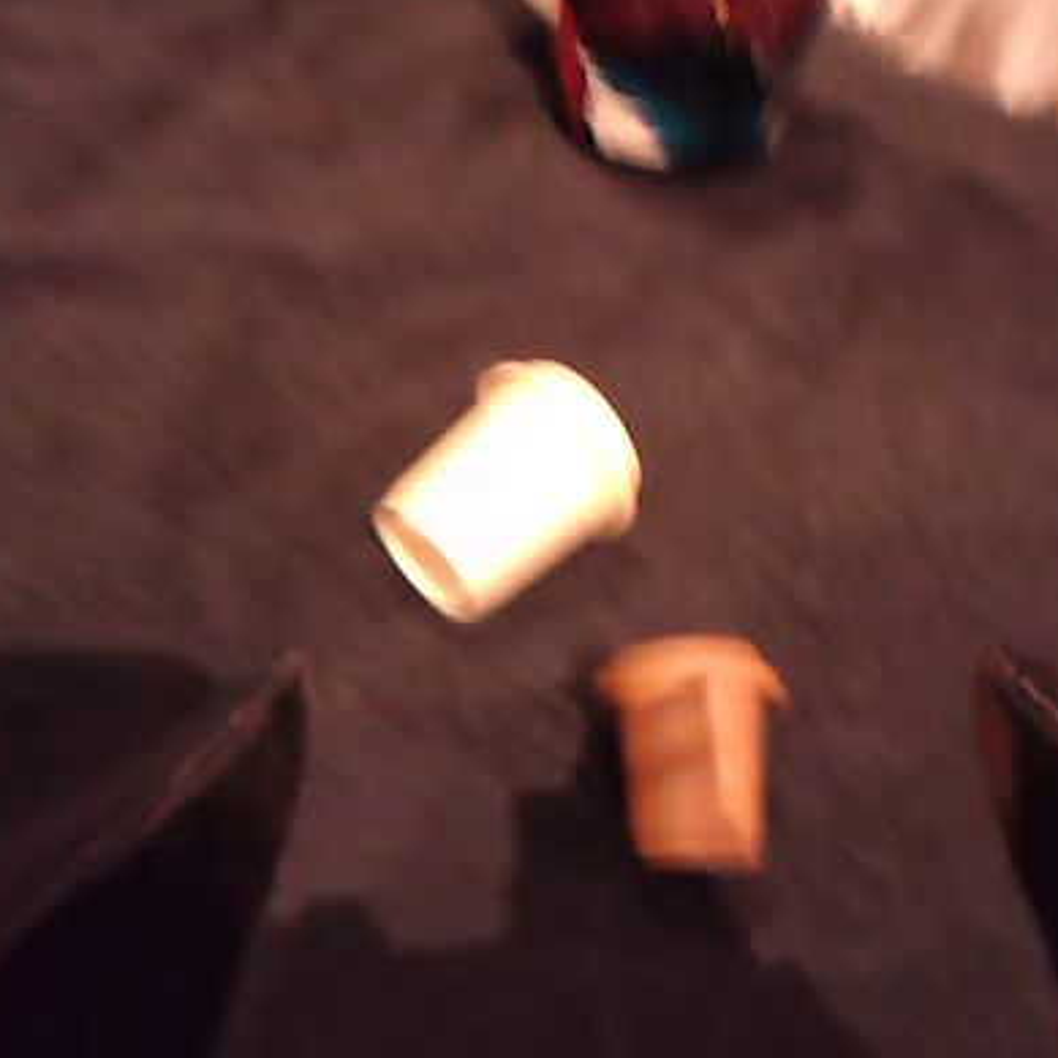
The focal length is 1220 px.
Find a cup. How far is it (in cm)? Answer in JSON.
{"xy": [531, 474], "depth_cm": 23.0}
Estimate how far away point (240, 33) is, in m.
0.372
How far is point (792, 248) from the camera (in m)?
0.339
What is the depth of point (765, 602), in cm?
24.8
